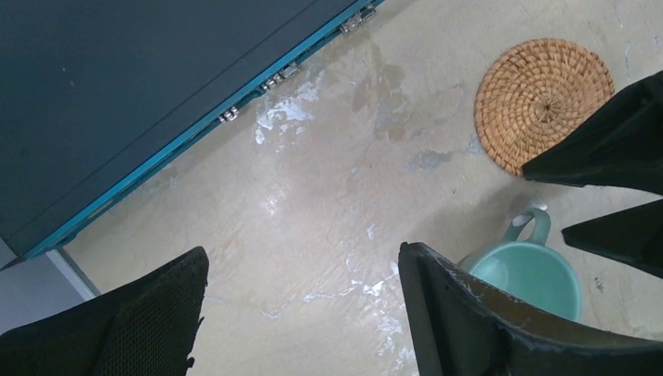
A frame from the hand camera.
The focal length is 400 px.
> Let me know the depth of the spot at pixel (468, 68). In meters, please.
~0.305 m
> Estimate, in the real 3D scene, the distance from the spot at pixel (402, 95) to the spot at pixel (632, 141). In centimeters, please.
~15.3 cm
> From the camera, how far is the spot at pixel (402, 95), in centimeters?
~30.8 cm
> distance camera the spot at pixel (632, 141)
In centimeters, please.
~20.1 cm
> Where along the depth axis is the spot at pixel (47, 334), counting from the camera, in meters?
~0.070 m
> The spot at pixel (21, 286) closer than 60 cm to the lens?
yep
